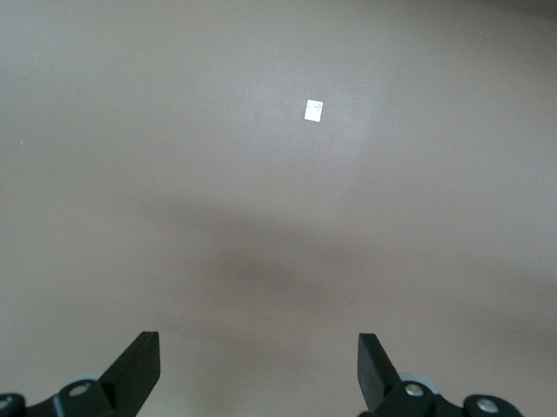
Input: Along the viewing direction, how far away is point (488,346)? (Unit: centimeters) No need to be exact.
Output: roughly 58 centimeters
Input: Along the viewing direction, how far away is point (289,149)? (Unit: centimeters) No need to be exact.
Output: roughly 54 centimeters
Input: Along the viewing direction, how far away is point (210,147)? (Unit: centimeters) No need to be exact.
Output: roughly 54 centimeters
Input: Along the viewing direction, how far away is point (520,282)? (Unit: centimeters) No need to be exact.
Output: roughly 56 centimeters
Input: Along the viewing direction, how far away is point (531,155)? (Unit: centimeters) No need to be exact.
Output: roughly 52 centimeters
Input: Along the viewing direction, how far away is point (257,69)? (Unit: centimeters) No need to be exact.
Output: roughly 52 centimeters
